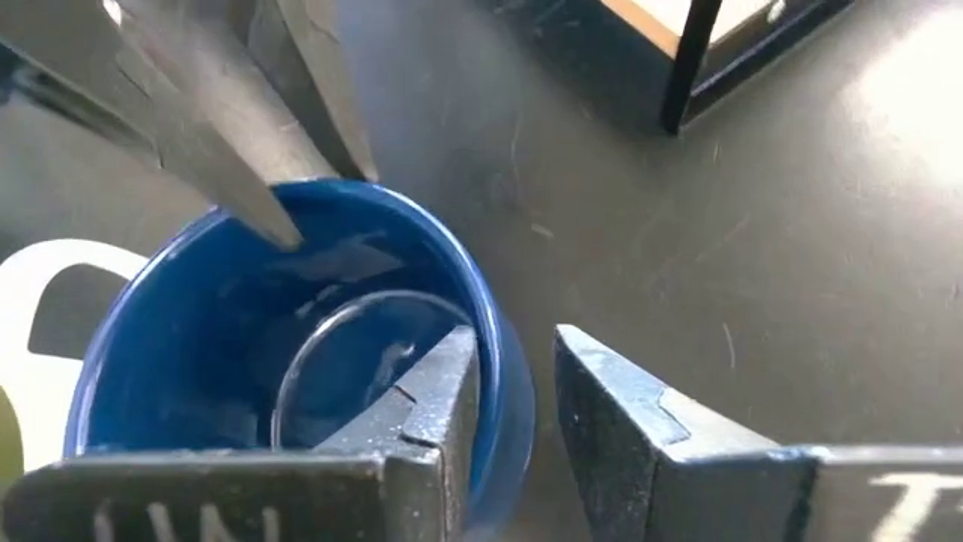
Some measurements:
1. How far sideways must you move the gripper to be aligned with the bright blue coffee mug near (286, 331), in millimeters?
74 to the left
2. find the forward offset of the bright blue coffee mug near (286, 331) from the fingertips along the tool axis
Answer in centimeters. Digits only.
4.6
